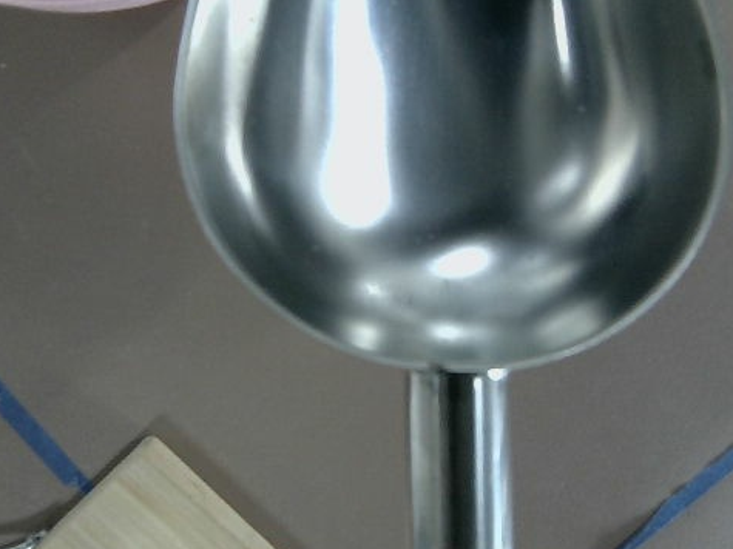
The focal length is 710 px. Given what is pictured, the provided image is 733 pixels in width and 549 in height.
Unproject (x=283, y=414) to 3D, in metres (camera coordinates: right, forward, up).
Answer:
(-0.039, 0.342, -0.066)

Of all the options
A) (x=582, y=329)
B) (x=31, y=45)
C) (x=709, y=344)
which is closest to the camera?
(x=582, y=329)

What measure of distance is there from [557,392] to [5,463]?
0.261 meters

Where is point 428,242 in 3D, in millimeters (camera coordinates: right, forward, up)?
(11, 123, 6)

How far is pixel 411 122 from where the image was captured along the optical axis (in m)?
0.126

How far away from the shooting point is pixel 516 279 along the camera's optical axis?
4.81 inches

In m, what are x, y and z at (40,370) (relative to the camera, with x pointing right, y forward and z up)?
(-0.149, 0.335, -0.044)

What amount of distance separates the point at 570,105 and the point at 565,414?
24.9 cm

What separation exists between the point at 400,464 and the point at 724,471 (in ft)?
0.531

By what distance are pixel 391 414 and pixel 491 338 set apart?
0.230 metres

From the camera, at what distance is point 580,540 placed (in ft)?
1.161

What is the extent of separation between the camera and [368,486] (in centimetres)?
34.7

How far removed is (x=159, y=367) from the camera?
33.7 centimetres

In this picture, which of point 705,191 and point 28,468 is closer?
point 705,191

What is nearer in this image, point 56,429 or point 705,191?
point 705,191

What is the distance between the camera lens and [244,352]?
33.8cm

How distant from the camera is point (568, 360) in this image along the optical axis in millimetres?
344

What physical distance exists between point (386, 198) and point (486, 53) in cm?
3.3

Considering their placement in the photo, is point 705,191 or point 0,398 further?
point 0,398

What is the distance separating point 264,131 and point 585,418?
10.66 inches

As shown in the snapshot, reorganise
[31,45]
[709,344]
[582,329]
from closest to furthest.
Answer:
1. [582,329]
2. [31,45]
3. [709,344]

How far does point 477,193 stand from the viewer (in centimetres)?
12.5

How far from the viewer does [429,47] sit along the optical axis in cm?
12.8
